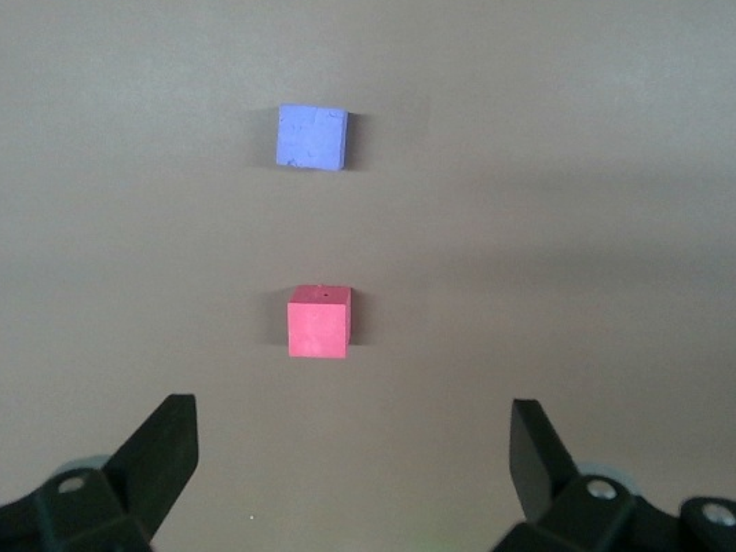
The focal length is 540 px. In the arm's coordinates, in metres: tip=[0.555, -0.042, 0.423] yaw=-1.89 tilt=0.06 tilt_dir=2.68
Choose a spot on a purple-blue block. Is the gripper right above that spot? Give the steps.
Purple-blue block: pixel (311, 138)
Spot straight below the gripper: (382, 226)
Error right in the picture ≈ -0.065 m
Error up in the picture ≈ 0.097 m
Picture right, in the arm's axes = (cos(yaw), sin(yaw)) = (cos(-1.89), sin(-1.89)) = (-0.314, -0.949)
Picture up, in the arm's axes = (-sin(yaw), cos(yaw)) = (0.949, -0.314)
Move = error right × picture right + error up × picture up = -0.065 × (-0.314, -0.949) + 0.097 × (0.949, -0.314) = (0.112, 0.031) m
New position = tip + move = (0.555, -0.042) + (0.112, 0.031) = (0.667, -0.011) m
Distance to move = √(0.112² + 0.031²) = 0.116 m
Lined up (within 0.02 m)? 0.116 ≥ 0.02, so no
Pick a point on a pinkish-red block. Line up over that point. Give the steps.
Pinkish-red block: pixel (318, 314)
Spot straight below the gripper: (382, 226)
Error right in the picture ≈ -0.066 m
Error up in the picture ≈ -0.081 m
Picture right, in the arm's axes = (cos(yaw), sin(yaw)) = (cos(-1.89), sin(-1.89)) = (-0.314, -0.949)
Picture up, in the arm's axes = (-sin(yaw), cos(yaw)) = (0.949, -0.314)
Move = error right × picture right + error up × picture up = -0.066 × (-0.314, -0.949) + (-0.081) × (0.949, -0.314) = (-0.056, 0.088) m
New position = tip + move = (0.555, -0.042) + (-0.056, 0.088) = (0.499, 0.046) m
Distance to move = √((-0.056)² + 0.088²) = 0.104 m
Lined up to begin with (within 0.02 m)? 0.104 ≥ 0.02, so no
